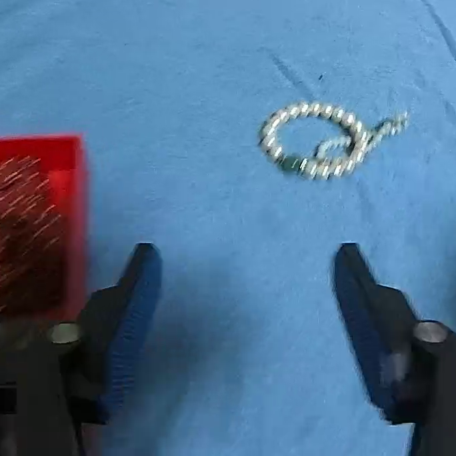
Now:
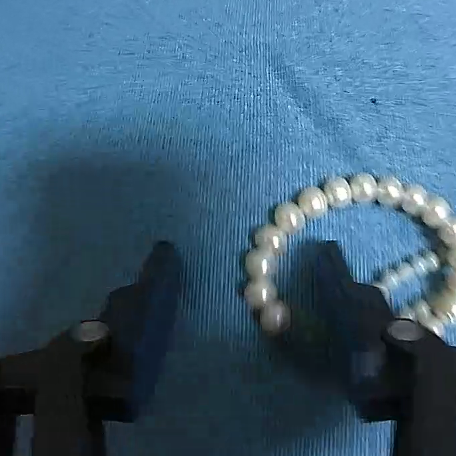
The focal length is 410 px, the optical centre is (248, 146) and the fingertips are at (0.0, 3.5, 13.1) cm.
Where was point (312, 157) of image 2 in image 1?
[290, 96]
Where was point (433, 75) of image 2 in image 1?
[355, 68]
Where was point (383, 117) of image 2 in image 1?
[326, 83]
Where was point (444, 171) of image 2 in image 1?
[355, 107]
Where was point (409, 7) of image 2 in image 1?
[346, 35]
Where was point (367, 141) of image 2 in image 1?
[317, 92]
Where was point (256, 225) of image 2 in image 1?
[263, 120]
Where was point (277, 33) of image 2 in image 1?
[273, 43]
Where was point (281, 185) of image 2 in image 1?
[275, 106]
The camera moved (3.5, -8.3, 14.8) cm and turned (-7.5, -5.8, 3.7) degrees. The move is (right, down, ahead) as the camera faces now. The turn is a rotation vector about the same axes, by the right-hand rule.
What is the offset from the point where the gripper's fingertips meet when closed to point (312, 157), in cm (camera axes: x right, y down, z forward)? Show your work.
Match in image 1: (290, 96)
Lens distortion: small
With the camera's turn undone = (290, 96) rotated by (7.5, 5.8, -3.7) degrees = (329, 35)
Disparity in y = 35 − 157 = -122 px
Pixels from centre = 35 − 146 = -111 px
Depth = (focal length × move down − pixels from centre × move ahead) / disparity = (410 × (-8.3) − (-111) × 14.8) / (-122) = (-3403 − (-1642.8)) / (-122) = -1760.2 / (-122) = 14.4 cm
Right of the camera = (x − centre x) × depth / focal length = (312 − 248) × 14.4 / 410 = 2.2 cm
Down from the camera = (y − centre y) × depth / focal length = (157 − 146) × 14.4 / 410 = 0.4 cm
From the fingertips = (right, down, depth) − fingertips = (2.2, 0.4, 14.4) − (0.0, 3.5, 13.1) = (2.2, -3.1, 1.3) cm
Between the fingers? no
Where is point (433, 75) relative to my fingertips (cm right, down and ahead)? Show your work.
Match in image 1: (355, 68)
Lens distortion: significant, but it mostly cancels in the depth
With the camera's turn undone = (355, 68) rotated by (7.5, 5.8, -3.7) degrees = (398, -2)
Disparity in y = -2 − 75 = -77 px
Pixels from centre = -2 − 146 = -148 px
Depth = (focal length × move down − pixels from centre × move ahead) / disparity = (410 × (-8.3) − (-148) × 14.8) / (-77) = (-3403 − (-2190.4)) / (-77) = -1212.6 / (-77) = 15.7 cm
Right of the camera ≈ 7.7 cm
Down from the camera ≈ -2.9 cm
From the fingertips = (right, down, depth) − fingertips = (7.7, -2.9, 15.7) − (0.0, 3.5, 13.1) = (7.7, -6.4, 2.6) cm
Between the fingers? no
